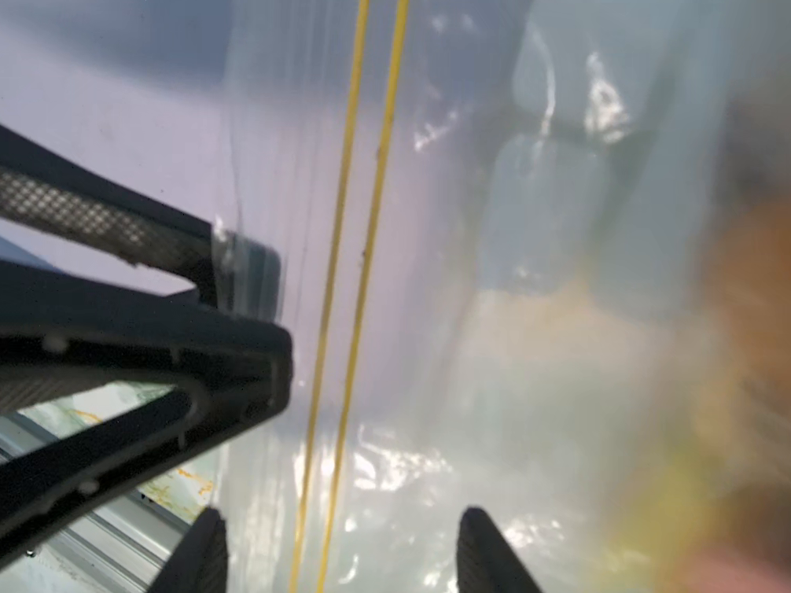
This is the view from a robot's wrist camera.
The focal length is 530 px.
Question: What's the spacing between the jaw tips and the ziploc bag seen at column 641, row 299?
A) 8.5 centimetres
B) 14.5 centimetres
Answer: A)

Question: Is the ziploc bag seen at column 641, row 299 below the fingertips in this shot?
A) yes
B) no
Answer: B)

